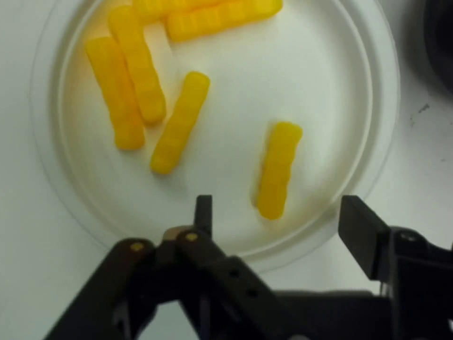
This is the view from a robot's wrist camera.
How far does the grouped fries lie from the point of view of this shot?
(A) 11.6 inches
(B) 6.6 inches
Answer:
(B) 6.6 inches
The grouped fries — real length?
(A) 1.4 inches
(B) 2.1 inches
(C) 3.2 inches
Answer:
(B) 2.1 inches
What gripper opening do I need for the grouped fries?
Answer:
0.5 inches
